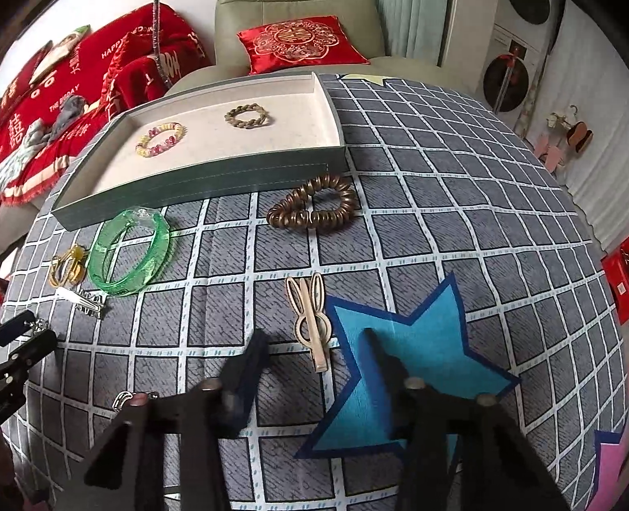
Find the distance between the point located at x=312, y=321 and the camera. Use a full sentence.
Judging by eye, the point located at x=312, y=321 is 12.7cm from the camera.
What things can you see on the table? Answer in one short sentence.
There is a shallow box with two bracelets in it, a green ring-shaped bangle, a brown coiled hair tie, some clips, a gold-coloured ring-like item and star-shaped cutouts.
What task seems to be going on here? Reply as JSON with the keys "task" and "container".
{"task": "sorting small accessories into a box", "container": "shallow open box"}
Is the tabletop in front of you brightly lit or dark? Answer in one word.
Bright
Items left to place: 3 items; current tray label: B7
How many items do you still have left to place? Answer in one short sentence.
I have 3 items left to place.
